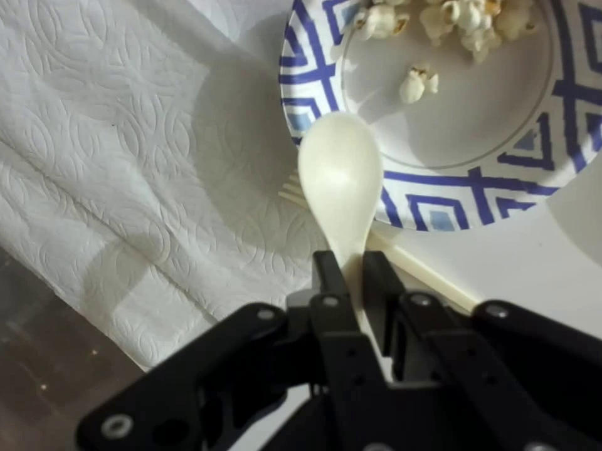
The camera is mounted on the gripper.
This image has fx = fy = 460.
Hey, which is nearer the camera, the pale cream spoon near (341,166) or the pale fork near (423,272)? Tell me briefly. -> It's the pale cream spoon.
Quick one: depth of the blue-patterned bowl near (467,194)? Give it in mm. Tell me briefly. -> Estimated at 241 millimeters.
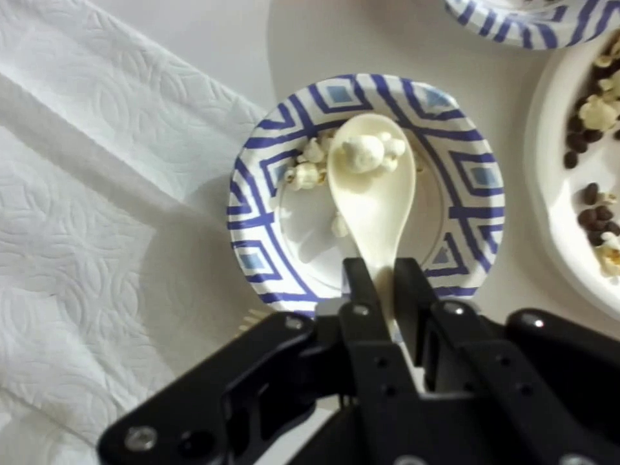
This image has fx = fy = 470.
Hey, which is nearer the camera, the spot at pixel (247,242) or the spoon near (376,203)? Tell me briefly. -> It's the spoon near (376,203).
Quick one: depth of the spot at pixel (563,227)? Give it in mm. Tell me briefly. -> Estimated at 274 millimeters.
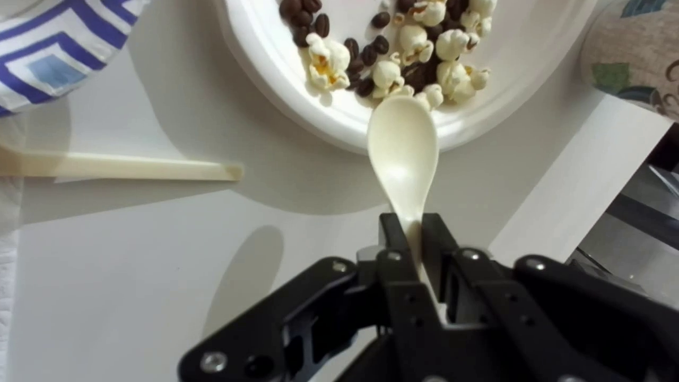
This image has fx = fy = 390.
Hey, which is nearer the camera, the spot at pixel (310,204) or the white spoon near (403,140)? Tell me briefly. -> It's the white spoon near (403,140).
Quick one: depth of the spot at pixel (346,216)? Give it in mm. Tell me briefly. -> Estimated at 248 millimeters.
